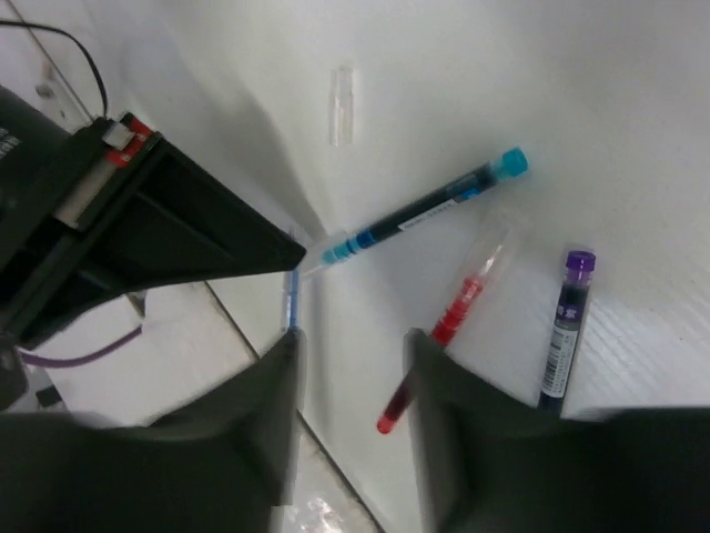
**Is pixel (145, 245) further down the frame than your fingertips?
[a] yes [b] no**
b

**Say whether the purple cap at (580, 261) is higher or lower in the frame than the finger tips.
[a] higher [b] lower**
a

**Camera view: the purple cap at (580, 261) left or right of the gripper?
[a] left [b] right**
b

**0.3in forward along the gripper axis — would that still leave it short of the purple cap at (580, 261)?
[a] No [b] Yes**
b

